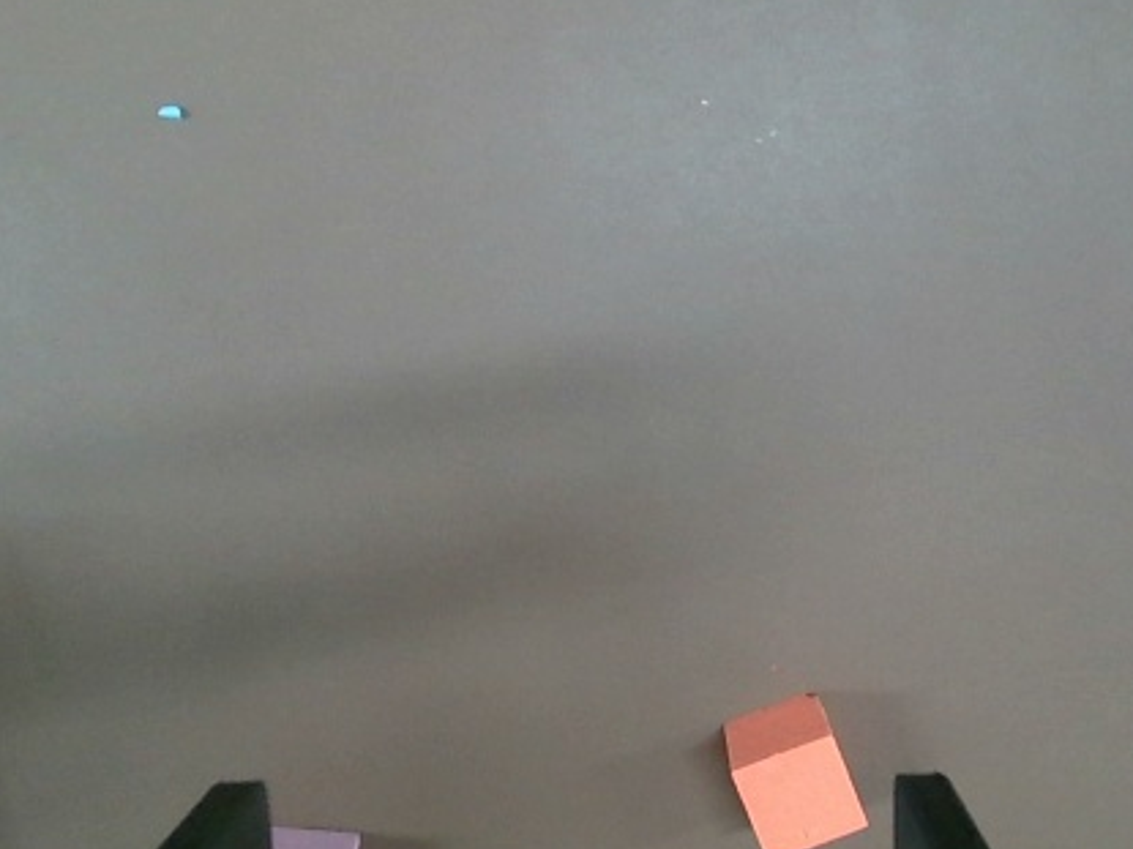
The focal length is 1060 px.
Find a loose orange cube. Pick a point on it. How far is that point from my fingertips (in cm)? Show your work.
Where the fingertips would meet: at (586, 790), depth ≈ 16.4 cm
Loose orange cube: at (793, 779), depth ≈ 57.9 cm
Forward = object depth - fingertip depth = 57.9 - 16.4 = 41.5 cm
Right of the fingertips ≈ 8.6 cm
Down from the fingertips ≈ 14.6 cm
Straight-line distance = √(forward² + right² + down²) = √(41.5² + 8.6² + 14.6²) = 44.8 cm
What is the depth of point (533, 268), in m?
0.59
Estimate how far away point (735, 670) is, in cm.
62.6
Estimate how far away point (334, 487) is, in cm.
60.3
